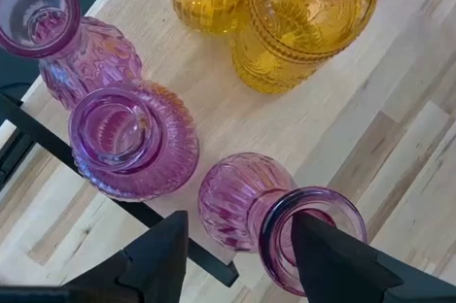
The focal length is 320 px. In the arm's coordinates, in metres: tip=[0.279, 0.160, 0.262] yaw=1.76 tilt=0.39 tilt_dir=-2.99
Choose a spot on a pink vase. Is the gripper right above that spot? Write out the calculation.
Pink vase: pixel (59, 43)
Spot straight below the gripper: (221, 196)
Gap right in the picture ≈ -0.075 m
Gap up in the picture ≈ 0.073 m
Picture right, in the arm's axes = (cos(yaw), sin(yaw)) = (cos(1.76), sin(1.76)) = (-0.188, 0.982)
Picture up, in the arm's axes = (-sin(yaw), cos(yaw)) = (-0.982, -0.188)
Move = gap right × picture right + gap up × picture up = -0.075 × (-0.188, 0.982) + 0.073 × (-0.982, -0.188) = (-0.058, -0.087) m
Goal = tip + move = (0.279, 0.160) + (-0.058, -0.087) = (0.221, 0.073) m
Distance to move = √((-0.058)² + (-0.087)²) = 0.105 m
Lined up (within 0.02 m)? 0.105 ≥ 0.02, so no
